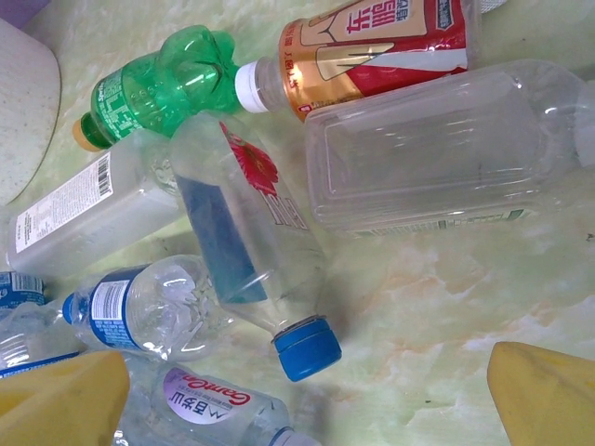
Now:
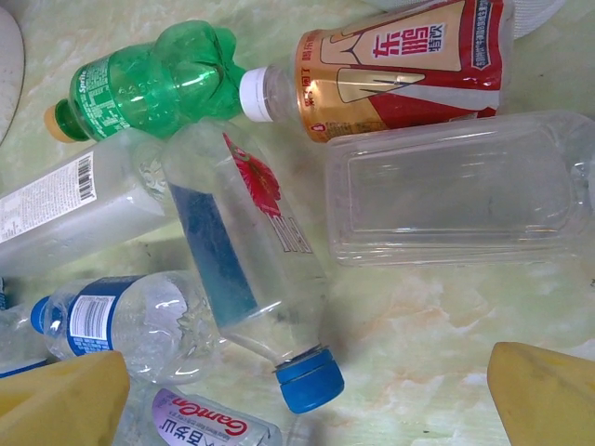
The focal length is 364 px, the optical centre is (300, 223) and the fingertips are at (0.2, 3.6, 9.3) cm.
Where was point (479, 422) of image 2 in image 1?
[481, 388]
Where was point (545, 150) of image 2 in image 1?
[513, 99]
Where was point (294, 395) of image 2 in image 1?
[290, 362]
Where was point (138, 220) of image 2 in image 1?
[153, 212]
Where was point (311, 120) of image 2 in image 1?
[298, 101]
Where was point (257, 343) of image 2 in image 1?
[257, 316]
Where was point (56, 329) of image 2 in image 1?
[81, 316]
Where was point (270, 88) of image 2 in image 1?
[262, 79]
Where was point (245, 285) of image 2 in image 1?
[241, 257]
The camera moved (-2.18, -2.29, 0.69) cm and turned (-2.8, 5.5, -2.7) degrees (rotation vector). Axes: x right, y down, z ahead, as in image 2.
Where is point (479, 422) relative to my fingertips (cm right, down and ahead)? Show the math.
In image 1: (481, 388)
Lens distortion: small
Corrected for the turn = (481, 388) rotated by (2.8, -5.5, 2.7) degrees = (429, 368)
Parallax in y = 368 - 422 = -54 px
Pixels from centre = 368 - 223 = 145 px
Depth = (focal length * move down - pixels from centre * move ahead) / parallax = (364 * (-2.29) - 145 * 0.69) / (-54) = (-833.56 - 100.05) / (-54) = -933.61 / (-54) = 17.3 cm
Right of the camera ~ 8.7 cm
Down from the camera ~ 9.6 cm
From the fingertips = (right, down, depth) - fingertips = (8.7, 9.6, 17.3) - (0.2, 3.6, 9.3) = (8.5, 6.0, 8.0) cm
Between the fingers? no
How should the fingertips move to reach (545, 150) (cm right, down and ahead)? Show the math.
In image 1: (513, 99)
Lens distortion: small
Corrected for the turn = (513, 99) rotated by (2.8, -5.5, 2.7) degrees = (477, 95)
Parallax in x = 477 - 545 = -68 px
Pixels from centre = 477 - 300 = 177 px
Depth = (focal length * move right - pixels from centre * move ahead) / parallax = (364 * (-2.18) - 177 * 0.69) / (-68) = (-793.52 - 122.13) / (-68) = -915.65 / (-68) = 13.5 cm
Right of the camera = (x - centre x) * depth / focal length = (545 - 300) * 13.5 / 364 = 9.1 cm
Down from the camera = (y - centre y) * depth / focal length = (150 - 223) * 13.5 / 364 = -2.7 cm
From the fingertips = (right, down, depth) - fingertips = (9.1, -2.7, 13.5) - (0.2, 3.6, 9.3) = (8.9, -6.3, 4.2) cm
Between the fingers? no
